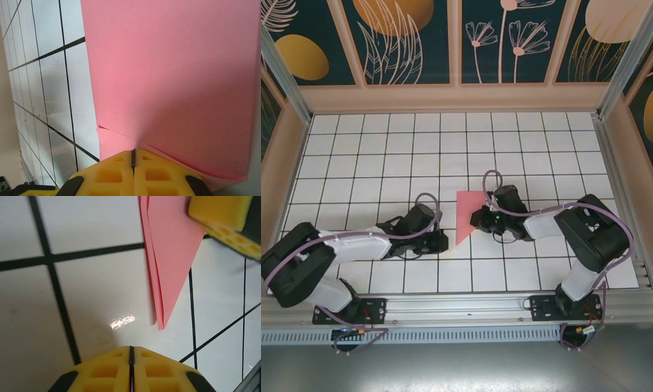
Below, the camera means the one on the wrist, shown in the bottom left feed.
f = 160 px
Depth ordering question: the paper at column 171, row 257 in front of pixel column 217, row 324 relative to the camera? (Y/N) Y
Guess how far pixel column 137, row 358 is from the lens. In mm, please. 75 millimeters
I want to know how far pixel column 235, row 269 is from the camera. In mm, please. 172 millimeters
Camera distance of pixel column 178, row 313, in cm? 12.9 centimeters
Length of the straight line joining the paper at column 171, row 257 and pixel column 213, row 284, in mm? 63 millimeters
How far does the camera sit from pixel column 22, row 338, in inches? 2.8 inches
